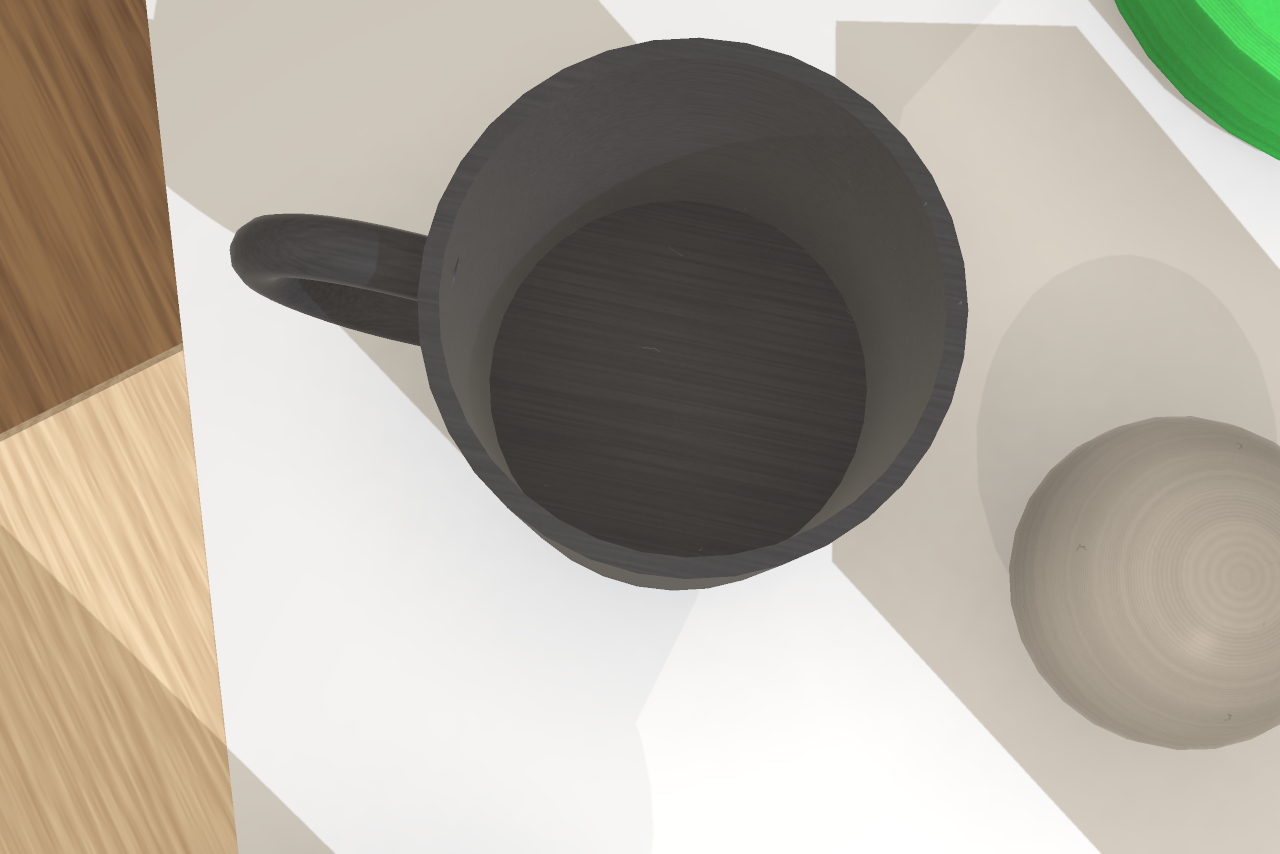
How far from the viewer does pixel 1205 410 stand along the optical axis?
302mm

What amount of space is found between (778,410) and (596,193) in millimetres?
54

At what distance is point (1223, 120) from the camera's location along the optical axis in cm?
30.2

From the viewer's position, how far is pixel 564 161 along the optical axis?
0.839 ft

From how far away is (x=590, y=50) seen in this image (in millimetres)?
310

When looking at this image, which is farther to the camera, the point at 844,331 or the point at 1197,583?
the point at 844,331

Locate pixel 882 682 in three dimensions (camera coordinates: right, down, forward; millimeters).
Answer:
(46, 48, 295)

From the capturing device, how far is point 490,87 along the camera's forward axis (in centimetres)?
30.9

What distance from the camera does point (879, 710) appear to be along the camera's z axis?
0.29 metres

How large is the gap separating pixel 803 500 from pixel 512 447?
0.183 feet

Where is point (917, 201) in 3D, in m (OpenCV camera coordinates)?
(0.040, -0.032, 0.225)

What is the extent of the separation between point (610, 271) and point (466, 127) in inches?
1.63

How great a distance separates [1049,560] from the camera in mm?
257

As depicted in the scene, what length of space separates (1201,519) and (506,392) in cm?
12.7

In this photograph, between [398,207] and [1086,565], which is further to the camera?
[398,207]

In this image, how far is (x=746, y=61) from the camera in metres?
0.23

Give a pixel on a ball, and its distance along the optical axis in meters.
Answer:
(1157, 582), 0.244 meters
